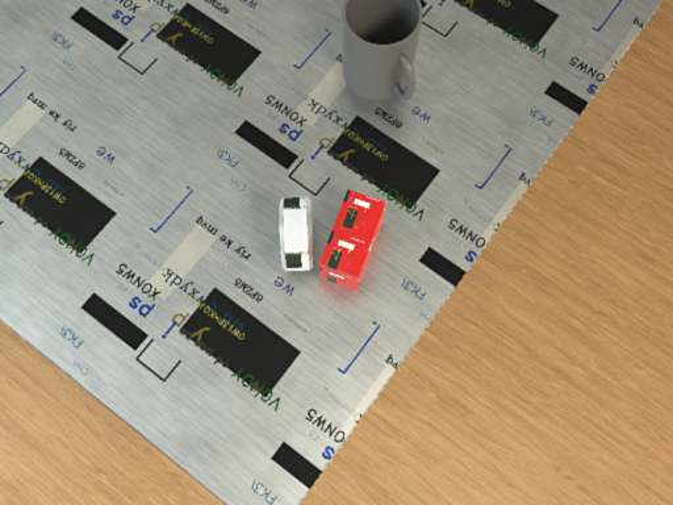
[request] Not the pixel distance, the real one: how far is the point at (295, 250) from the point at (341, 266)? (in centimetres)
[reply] 5
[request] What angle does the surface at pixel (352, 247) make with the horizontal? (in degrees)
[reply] 0
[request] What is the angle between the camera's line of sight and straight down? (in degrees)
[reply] 18
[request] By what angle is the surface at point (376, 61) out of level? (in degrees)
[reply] 90
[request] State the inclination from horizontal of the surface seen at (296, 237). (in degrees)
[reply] 25
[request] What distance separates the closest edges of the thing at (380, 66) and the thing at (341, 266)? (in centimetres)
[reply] 14
